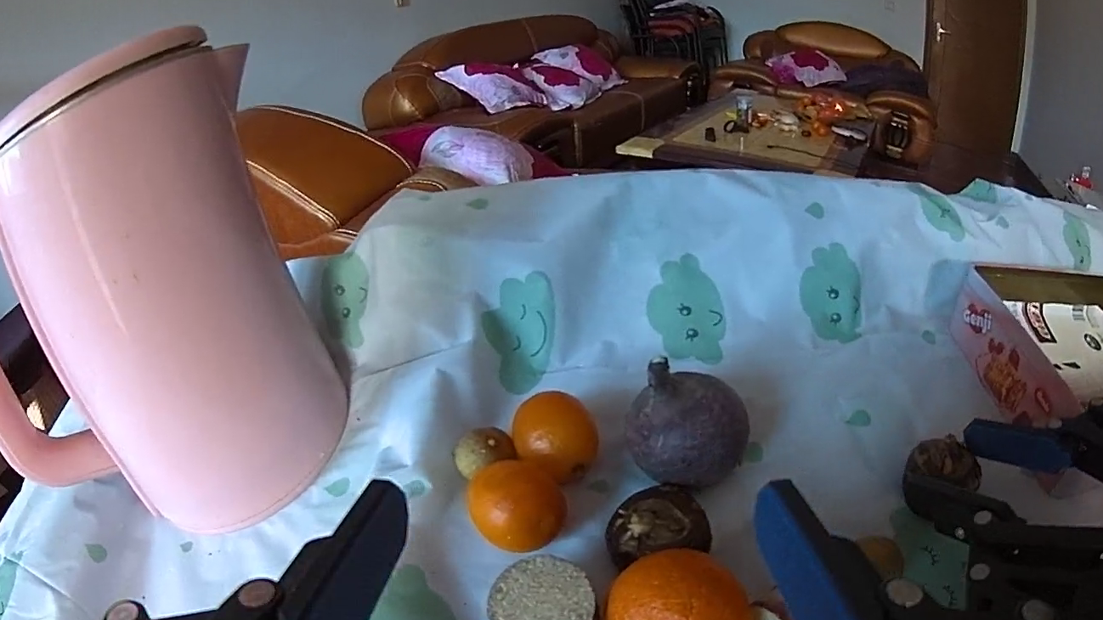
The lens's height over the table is 7 inches.
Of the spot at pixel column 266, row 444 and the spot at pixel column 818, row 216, the spot at pixel column 818, row 216 is higher.
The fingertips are 3 inches off the table.
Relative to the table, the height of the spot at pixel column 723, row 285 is 1 inch.
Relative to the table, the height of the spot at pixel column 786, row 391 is 0 inches.
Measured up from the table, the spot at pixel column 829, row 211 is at 2 inches.
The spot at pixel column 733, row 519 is 0 inches above the table.
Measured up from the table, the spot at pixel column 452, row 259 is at 2 inches.
